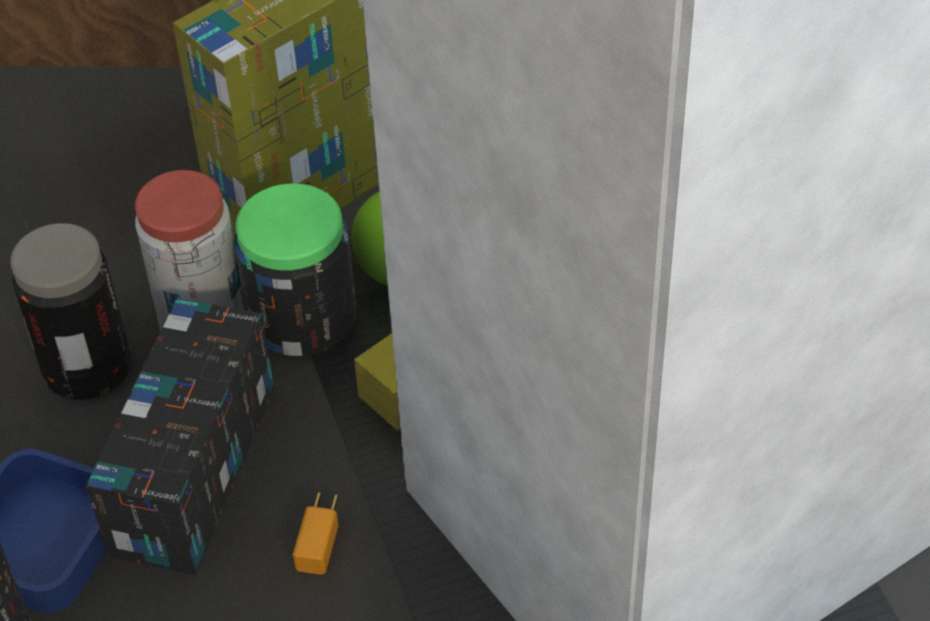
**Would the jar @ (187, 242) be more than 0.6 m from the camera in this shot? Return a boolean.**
true

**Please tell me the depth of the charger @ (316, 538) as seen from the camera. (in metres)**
1.27 m

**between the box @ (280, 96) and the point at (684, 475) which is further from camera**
the box @ (280, 96)

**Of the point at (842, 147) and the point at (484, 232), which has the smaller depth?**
the point at (842, 147)

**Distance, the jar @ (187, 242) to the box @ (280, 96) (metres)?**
0.14 m

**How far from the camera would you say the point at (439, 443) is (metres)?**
1.21 m

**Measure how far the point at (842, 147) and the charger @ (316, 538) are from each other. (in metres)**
0.56 m

